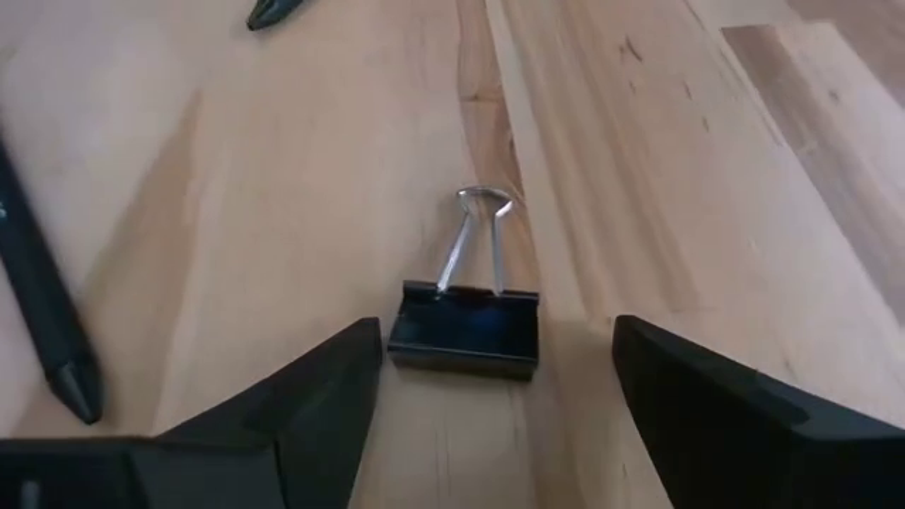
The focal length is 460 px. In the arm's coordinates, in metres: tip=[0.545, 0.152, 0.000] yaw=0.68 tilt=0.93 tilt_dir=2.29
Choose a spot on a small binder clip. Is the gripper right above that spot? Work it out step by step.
Small binder clip: at (465, 325)
Going straight down, the gripper lands at: (506, 332)
Error right in the picture ≈ -0.009 m
Error up in the picture ≈ -0.003 m
Picture right, in the arm's axes = (cos(yaw), sin(yaw)) = (cos(0.68), sin(0.68)) = (0.778, 0.629)
Picture up, in the arm's axes = (-sin(yaw), cos(yaw)) = (-0.629, 0.778)
Move = error right × picture right + error up × picture up = -0.009 × (0.778, 0.629) + (-0.003) × (-0.629, 0.778) = (-0.005, -0.008) m
Target = tip + move = (0.545, 0.152) + (-0.005, -0.008) = (0.540, 0.144) m
Distance to move = √((-0.005)² + (-0.008)²) = 0.009 m
Lined up (within 0.02 m)? 0.009 < 0.02, so yes
